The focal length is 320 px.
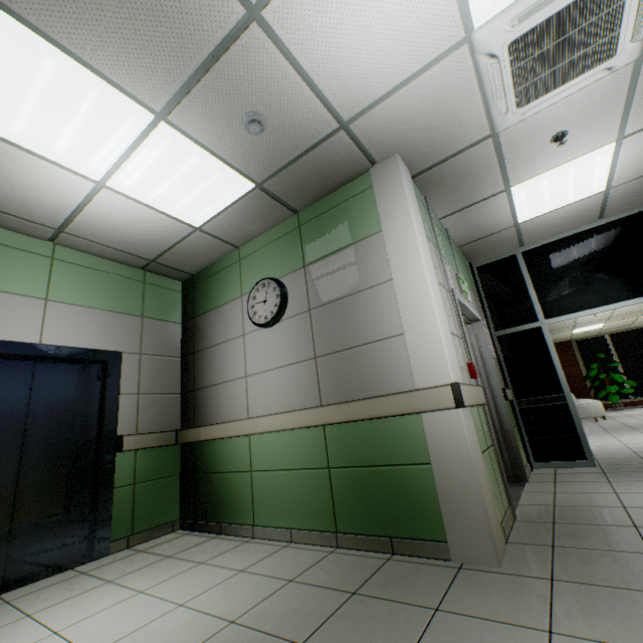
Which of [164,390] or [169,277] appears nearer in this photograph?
[164,390]

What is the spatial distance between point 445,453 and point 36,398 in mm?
3876

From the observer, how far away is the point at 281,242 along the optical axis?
12.3ft

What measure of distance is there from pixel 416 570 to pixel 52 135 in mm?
4039

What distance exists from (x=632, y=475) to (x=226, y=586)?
4.40 meters

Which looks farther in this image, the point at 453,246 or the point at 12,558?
the point at 453,246

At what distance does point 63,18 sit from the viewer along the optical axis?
1787mm

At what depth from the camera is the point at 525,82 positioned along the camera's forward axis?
7.99 feet

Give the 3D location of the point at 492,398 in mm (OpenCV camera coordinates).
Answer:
(2292, 1028, 4301)

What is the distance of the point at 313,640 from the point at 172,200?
3538 mm

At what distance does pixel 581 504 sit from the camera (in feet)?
9.57

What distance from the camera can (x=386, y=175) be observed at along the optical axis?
3.03 metres

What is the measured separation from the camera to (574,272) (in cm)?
478

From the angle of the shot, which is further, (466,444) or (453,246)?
(453,246)

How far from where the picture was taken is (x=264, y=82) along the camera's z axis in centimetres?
225

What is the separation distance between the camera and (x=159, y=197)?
3.16 meters

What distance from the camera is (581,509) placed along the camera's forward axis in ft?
9.16

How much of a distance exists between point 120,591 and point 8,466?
163 centimetres

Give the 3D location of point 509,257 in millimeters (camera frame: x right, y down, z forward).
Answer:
(3117, -1056, 5320)

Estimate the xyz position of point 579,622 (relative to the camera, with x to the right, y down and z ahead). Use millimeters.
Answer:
(1155, 1348, 1440)

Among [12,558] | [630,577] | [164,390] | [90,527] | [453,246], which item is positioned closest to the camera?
[630,577]

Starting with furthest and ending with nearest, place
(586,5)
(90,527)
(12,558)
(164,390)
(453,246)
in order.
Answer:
(453,246)
(164,390)
(90,527)
(12,558)
(586,5)

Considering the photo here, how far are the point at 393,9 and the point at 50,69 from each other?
7.06 ft
